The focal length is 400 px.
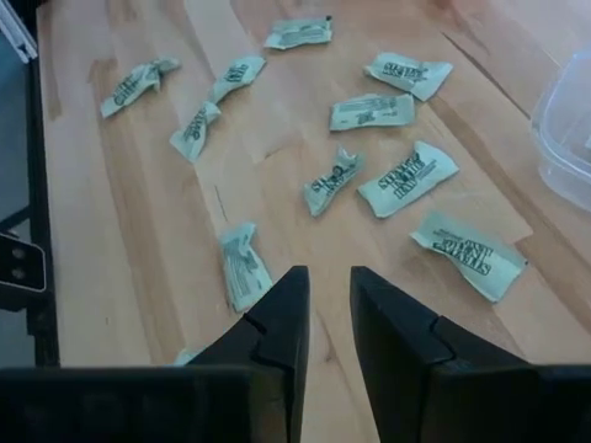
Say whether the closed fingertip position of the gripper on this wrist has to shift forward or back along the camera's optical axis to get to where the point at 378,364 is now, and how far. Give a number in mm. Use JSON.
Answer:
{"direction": "back", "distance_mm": 25}

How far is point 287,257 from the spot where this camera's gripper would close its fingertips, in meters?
0.16

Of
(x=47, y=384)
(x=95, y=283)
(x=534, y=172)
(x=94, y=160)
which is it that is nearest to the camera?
(x=47, y=384)

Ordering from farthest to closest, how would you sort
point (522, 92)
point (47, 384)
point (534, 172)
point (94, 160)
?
point (94, 160), point (522, 92), point (534, 172), point (47, 384)

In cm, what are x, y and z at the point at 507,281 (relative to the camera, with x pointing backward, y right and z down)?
(-21.5, 11.5, 3.2)

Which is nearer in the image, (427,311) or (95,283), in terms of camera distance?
(427,311)

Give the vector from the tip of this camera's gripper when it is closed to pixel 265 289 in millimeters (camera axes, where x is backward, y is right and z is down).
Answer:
(-147, -31, 25)

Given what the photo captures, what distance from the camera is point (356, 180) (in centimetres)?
27.4

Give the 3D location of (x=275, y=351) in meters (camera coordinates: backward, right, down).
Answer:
(-0.063, -0.003, 0.020)

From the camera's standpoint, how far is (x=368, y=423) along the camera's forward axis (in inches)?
8.28

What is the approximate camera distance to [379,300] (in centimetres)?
8.5

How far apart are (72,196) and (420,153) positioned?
29.8 centimetres

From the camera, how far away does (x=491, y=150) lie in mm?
253

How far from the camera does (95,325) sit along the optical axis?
29.2 cm

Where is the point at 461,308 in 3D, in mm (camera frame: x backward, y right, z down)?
(-220, 91, 48)

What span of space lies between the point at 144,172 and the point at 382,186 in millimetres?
203

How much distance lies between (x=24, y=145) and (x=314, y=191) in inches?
13.77

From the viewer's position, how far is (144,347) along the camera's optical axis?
0.27m

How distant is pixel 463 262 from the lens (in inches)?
8.82

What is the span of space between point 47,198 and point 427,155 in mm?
332

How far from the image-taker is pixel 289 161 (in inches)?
11.76

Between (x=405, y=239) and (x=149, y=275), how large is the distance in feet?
0.60

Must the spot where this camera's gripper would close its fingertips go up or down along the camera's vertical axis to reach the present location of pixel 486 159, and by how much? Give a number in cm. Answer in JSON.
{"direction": "up", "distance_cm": 5.7}

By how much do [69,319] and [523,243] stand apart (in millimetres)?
314

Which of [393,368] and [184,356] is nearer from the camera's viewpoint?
[393,368]

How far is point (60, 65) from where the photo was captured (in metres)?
0.46
